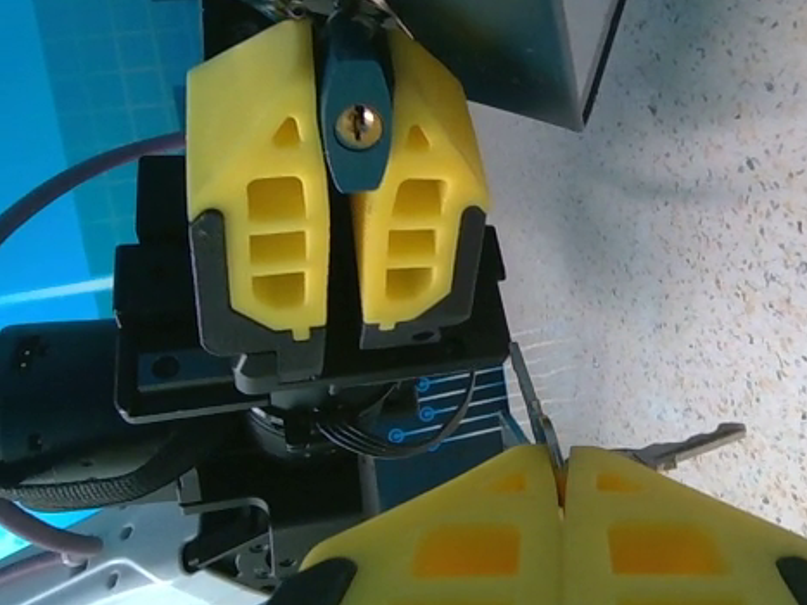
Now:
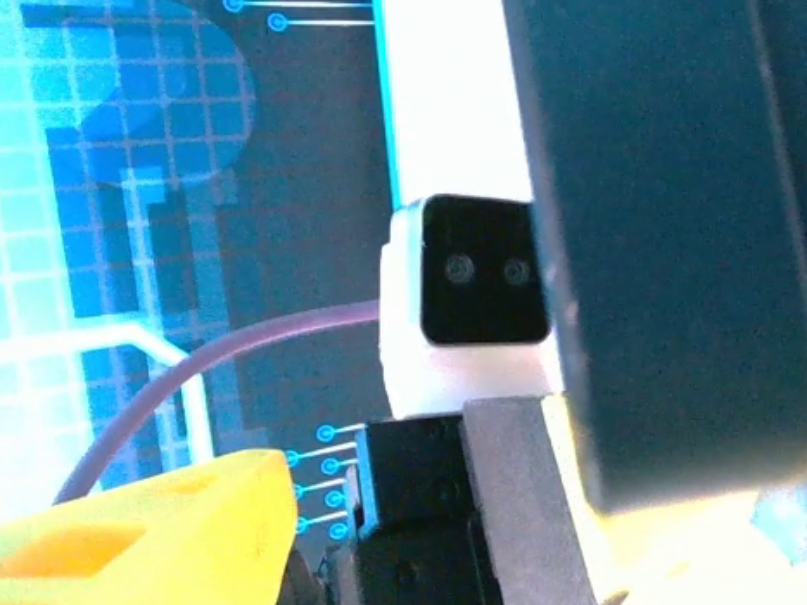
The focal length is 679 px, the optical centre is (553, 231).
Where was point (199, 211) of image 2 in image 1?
hidden
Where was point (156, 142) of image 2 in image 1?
hidden
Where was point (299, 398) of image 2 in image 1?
hidden
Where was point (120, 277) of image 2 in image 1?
hidden
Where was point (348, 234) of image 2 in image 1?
hidden
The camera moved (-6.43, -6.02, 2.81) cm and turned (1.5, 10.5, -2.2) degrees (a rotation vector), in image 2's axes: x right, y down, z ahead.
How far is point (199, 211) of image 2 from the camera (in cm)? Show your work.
In image 1: hidden, so can't triangulate
Depth by eye ≈ 65.5 cm
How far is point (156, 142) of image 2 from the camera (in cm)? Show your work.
In image 1: hidden, so can't triangulate
Depth by eye ≈ 63.5 cm
